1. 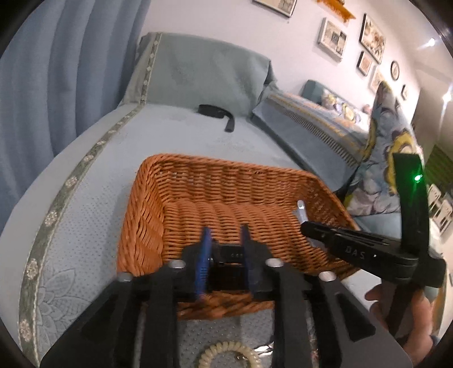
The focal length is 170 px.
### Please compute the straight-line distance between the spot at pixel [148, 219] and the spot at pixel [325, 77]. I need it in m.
1.615 meters

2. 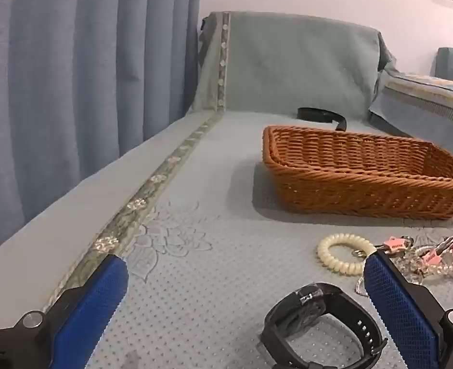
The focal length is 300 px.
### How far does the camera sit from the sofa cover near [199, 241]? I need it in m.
0.277 meters

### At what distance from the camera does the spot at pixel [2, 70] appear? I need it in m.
0.303 meters

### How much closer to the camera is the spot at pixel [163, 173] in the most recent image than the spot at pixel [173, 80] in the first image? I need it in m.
0.331 meters

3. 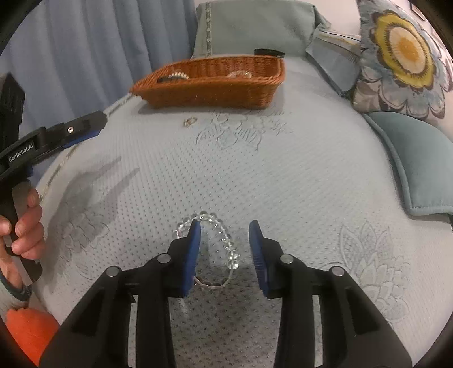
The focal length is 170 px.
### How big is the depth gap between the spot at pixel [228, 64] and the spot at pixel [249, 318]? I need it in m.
0.242 meters

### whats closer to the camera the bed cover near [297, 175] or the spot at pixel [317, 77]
The bed cover near [297, 175]

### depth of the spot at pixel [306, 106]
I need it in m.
0.282 meters

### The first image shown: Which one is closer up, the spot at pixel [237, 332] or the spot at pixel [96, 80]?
The spot at pixel [237, 332]

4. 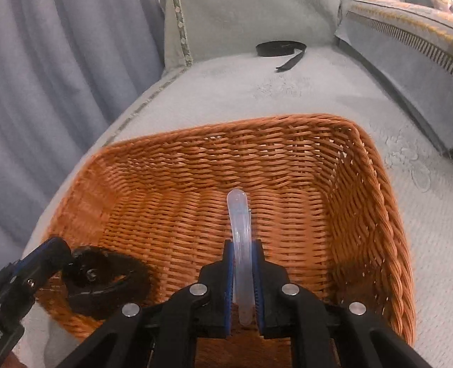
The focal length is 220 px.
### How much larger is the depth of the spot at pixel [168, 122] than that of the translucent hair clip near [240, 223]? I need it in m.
0.276 meters

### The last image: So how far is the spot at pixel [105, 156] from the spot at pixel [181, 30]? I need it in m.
0.839 meters

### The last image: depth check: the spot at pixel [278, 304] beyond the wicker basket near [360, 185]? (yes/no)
No

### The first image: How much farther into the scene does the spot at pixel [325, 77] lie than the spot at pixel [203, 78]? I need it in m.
0.262 meters

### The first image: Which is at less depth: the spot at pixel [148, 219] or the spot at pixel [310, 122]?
The spot at pixel [148, 219]

